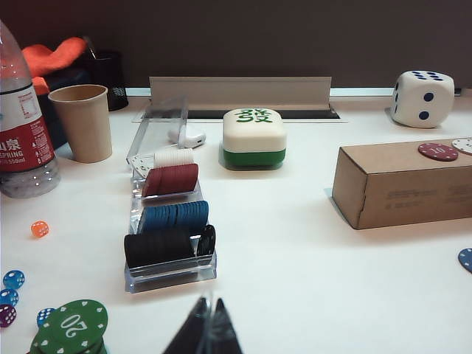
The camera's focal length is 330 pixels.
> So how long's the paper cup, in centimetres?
10.9 cm.
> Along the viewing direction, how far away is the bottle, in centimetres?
37.0 cm.
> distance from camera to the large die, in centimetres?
56.2 cm.
